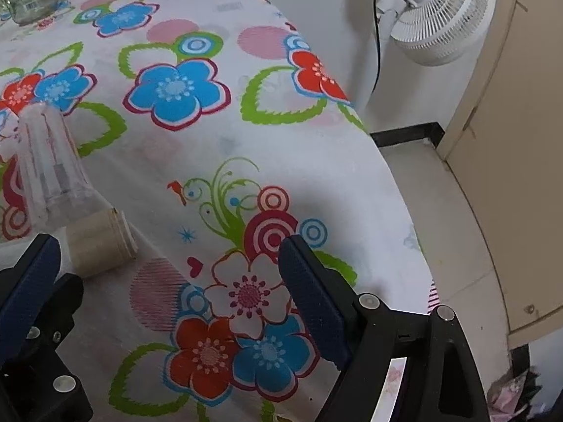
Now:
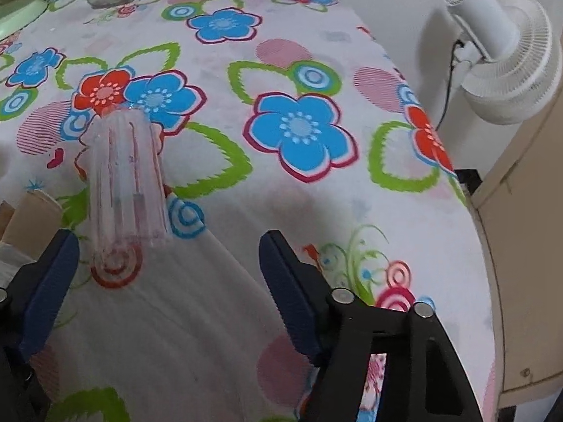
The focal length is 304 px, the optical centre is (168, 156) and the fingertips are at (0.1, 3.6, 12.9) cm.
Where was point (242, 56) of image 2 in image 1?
[133, 41]
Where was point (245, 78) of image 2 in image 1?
[132, 58]
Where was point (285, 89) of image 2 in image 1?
[167, 59]
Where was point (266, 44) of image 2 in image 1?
[158, 26]
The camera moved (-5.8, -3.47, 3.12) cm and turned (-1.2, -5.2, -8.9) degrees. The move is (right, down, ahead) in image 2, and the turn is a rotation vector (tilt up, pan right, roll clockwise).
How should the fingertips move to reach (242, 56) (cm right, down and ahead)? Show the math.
Match in image 1: (133, 41)
Lens distortion: too large to triangulate
Depth ≈ 26.5 cm
Right of the camera ≈ 6.8 cm
Down from the camera ≈ -9.3 cm
From the fingertips = (right, down, depth) − fingertips = (6.8, -9.3, 26.5) − (0.1, 3.6, 12.9) = (6.7, -12.9, 13.6) cm
Between the fingers? no
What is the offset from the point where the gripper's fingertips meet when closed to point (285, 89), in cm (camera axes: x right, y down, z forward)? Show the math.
Match in image 1: (167, 59)
Lens distortion: too large to triangulate
Depth ≈ 22.6 cm
Right of the camera ≈ 9.4 cm
Down from the camera ≈ -5.3 cm
From the fingertips = (right, down, depth) − fingertips = (9.4, -5.3, 22.6) − (0.1, 3.6, 12.9) = (9.3, -8.9, 9.7) cm
Between the fingers? no
